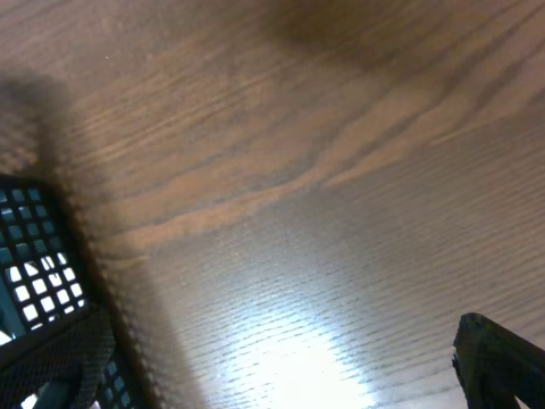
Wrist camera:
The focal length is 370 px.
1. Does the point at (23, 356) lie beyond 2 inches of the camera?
Yes
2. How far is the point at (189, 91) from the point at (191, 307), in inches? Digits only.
6.2
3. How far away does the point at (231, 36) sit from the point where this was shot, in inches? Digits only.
10.0
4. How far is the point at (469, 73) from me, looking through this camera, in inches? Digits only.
9.3
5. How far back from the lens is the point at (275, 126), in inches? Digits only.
10.1
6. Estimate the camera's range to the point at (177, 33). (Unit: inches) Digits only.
10.2
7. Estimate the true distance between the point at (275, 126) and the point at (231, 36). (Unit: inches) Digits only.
2.7
